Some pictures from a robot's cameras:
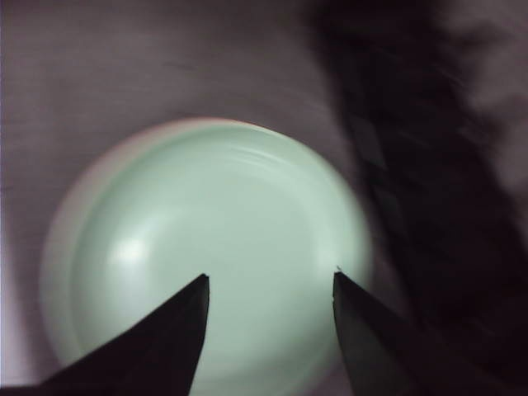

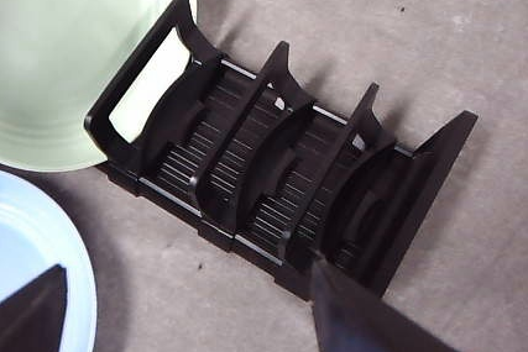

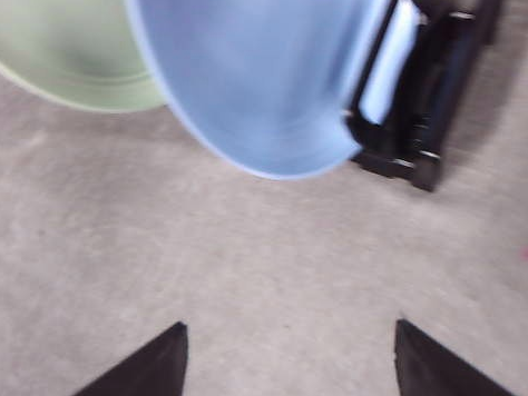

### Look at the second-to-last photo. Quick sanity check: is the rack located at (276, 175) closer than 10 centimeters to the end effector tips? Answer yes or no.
no

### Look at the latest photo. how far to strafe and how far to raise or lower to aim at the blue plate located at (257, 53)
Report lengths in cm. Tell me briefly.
Shift 1.8 centimeters left and 5.6 centimeters up.

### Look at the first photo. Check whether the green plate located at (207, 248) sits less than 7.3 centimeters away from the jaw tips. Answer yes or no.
no

